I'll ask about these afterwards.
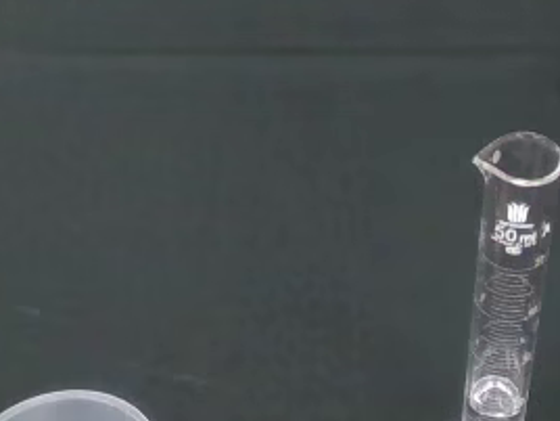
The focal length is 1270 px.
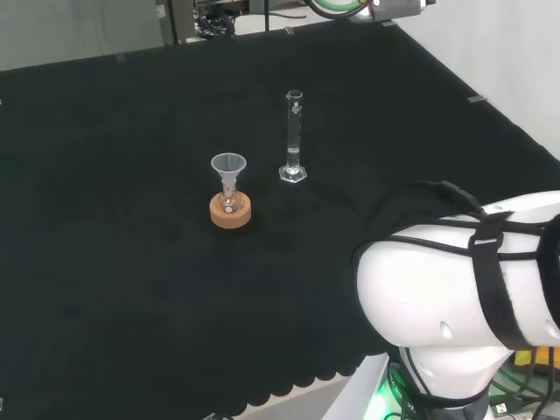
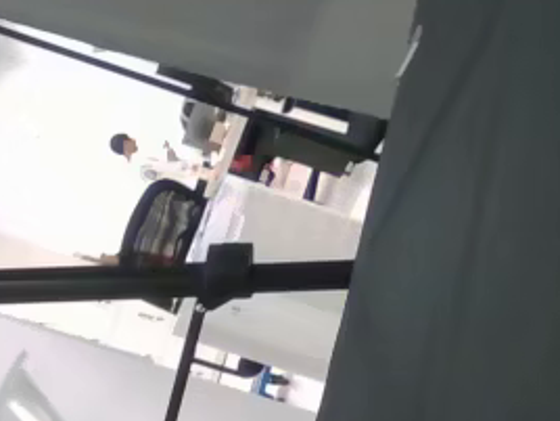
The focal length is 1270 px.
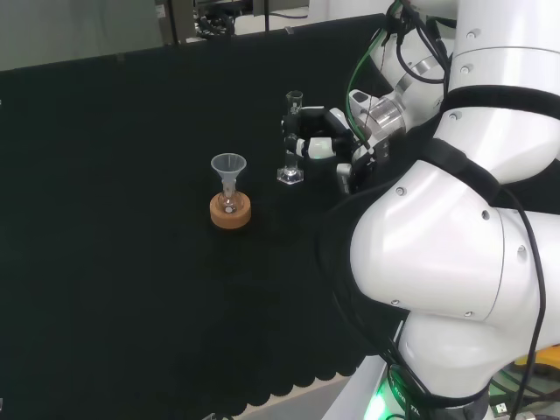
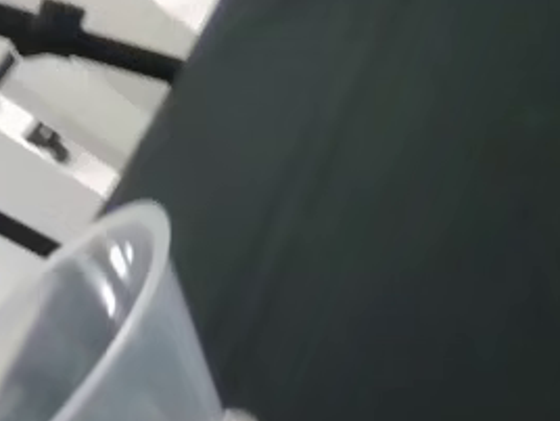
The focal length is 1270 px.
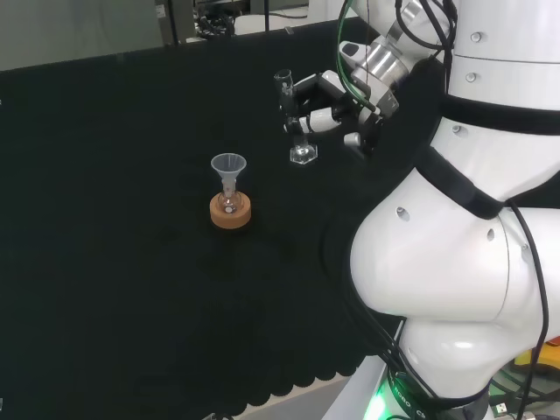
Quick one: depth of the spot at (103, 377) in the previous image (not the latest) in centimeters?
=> 19.0
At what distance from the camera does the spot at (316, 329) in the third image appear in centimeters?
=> 294.3
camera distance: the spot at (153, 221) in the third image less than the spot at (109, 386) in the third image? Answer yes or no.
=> no
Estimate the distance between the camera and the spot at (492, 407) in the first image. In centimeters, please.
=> 52.1
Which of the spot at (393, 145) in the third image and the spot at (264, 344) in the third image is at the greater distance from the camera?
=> spot at (264, 344) in the third image
